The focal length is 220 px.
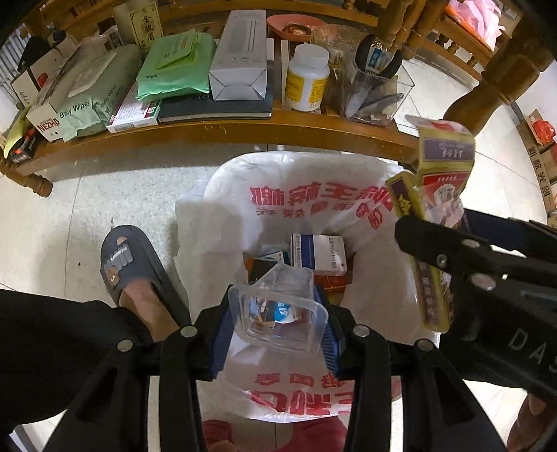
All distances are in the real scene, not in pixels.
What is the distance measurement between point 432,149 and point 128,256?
1.255ft

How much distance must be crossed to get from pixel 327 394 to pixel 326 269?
0.606 ft

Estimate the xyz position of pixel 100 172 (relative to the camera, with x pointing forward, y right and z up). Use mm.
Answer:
(396, -436, 138)

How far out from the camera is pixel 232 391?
138 mm

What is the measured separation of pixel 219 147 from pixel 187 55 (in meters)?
0.24

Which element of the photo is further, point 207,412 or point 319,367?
point 207,412

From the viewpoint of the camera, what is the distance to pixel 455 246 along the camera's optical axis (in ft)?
0.21

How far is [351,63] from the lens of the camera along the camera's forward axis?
0.20 m

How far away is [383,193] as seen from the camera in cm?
22.1

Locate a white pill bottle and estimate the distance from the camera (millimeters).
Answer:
(306, 78), 205 millimeters

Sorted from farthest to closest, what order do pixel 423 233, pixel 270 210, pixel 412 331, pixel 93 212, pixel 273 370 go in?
pixel 93 212 → pixel 270 210 → pixel 273 370 → pixel 412 331 → pixel 423 233

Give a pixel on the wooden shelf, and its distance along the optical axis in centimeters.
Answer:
(220, 132), 26.1 centimeters

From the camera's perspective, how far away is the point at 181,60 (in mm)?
204

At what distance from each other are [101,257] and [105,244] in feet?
0.10

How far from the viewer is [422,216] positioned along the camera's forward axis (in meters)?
0.09

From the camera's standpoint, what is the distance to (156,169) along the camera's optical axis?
40.9 cm

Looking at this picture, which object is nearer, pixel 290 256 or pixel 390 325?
pixel 390 325

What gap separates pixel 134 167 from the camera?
40.6cm

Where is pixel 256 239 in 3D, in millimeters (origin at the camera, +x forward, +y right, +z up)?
(306, -31, -19)
